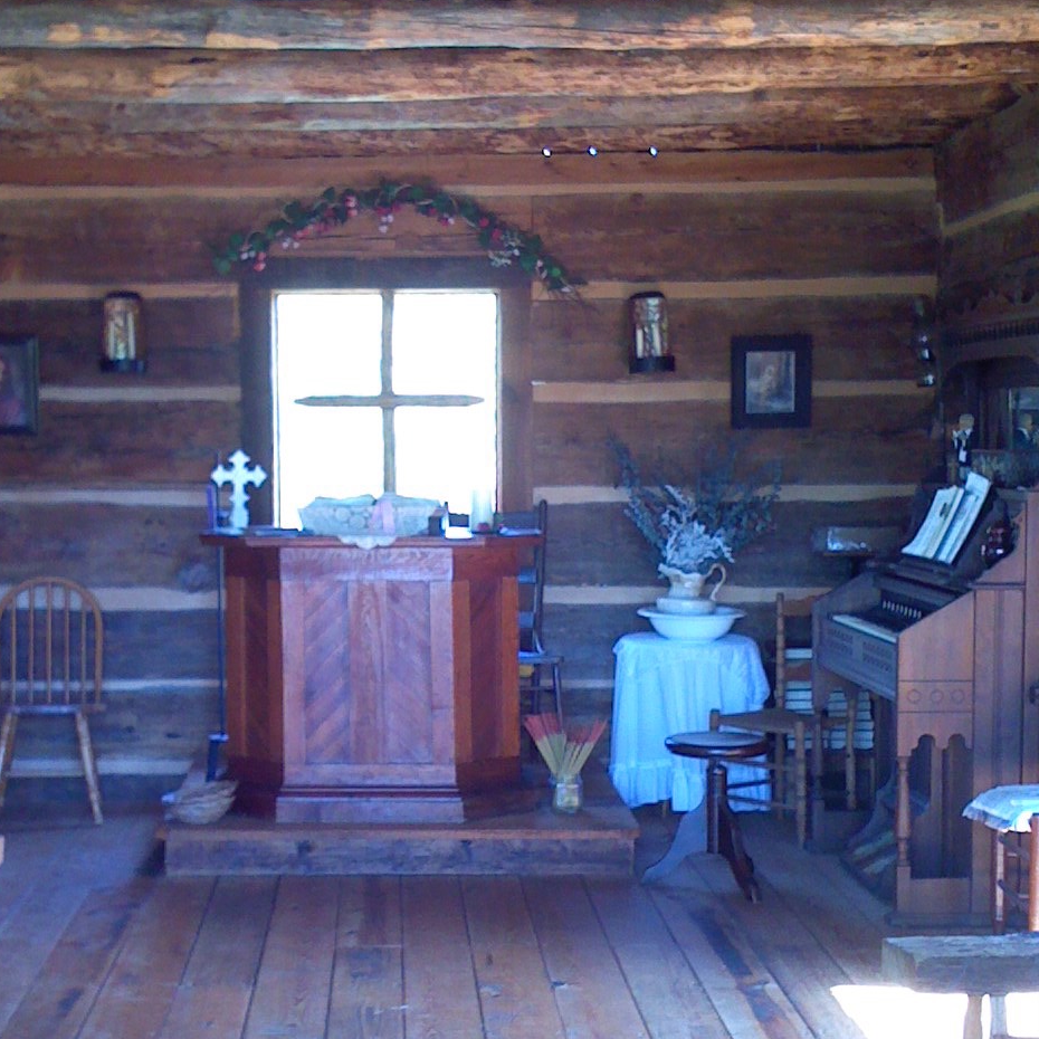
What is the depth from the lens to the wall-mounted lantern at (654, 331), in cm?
750.0
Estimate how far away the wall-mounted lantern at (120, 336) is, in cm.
753.5
